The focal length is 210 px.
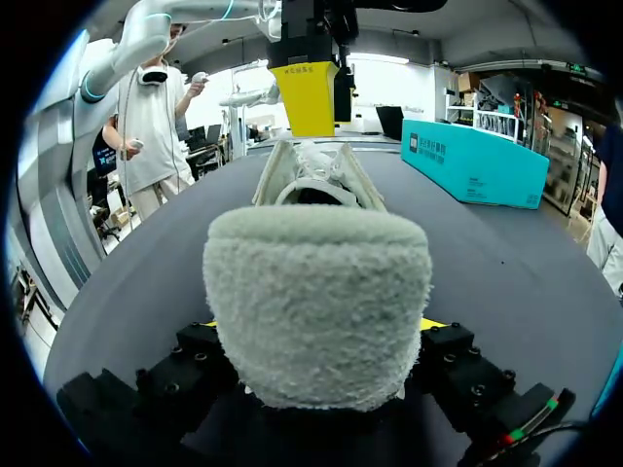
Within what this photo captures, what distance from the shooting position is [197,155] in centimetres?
144.8

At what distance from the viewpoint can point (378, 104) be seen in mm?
3215

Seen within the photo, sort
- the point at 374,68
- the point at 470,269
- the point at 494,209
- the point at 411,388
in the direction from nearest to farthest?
the point at 411,388, the point at 470,269, the point at 494,209, the point at 374,68

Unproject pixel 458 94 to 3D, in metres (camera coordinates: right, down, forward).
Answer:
(3.052, -3.368, 3.116)

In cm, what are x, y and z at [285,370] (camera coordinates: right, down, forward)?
(-1.1, 3.4, 4.4)

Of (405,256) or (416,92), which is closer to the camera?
(405,256)

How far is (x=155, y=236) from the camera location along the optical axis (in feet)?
0.845

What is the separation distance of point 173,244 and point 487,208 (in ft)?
1.753

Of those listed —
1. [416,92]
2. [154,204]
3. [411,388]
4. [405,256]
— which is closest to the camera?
[405,256]

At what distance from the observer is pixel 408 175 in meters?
0.450

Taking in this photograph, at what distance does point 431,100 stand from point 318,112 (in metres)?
4.917

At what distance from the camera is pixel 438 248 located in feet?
0.689

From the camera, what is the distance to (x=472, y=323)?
0.124 m

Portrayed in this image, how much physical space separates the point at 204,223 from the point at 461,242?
0.369m

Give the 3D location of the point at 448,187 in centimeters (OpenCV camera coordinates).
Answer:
(24.7, -10.6, 35.5)

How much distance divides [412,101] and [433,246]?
443.0cm

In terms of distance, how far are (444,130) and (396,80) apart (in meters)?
4.176

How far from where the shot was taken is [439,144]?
1.180ft

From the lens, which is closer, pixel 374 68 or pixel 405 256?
pixel 405 256

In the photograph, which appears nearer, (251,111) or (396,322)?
(396,322)

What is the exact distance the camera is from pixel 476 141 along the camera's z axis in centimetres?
25.1

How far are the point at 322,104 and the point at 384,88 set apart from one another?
4.329m

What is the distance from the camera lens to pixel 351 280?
4.2cm
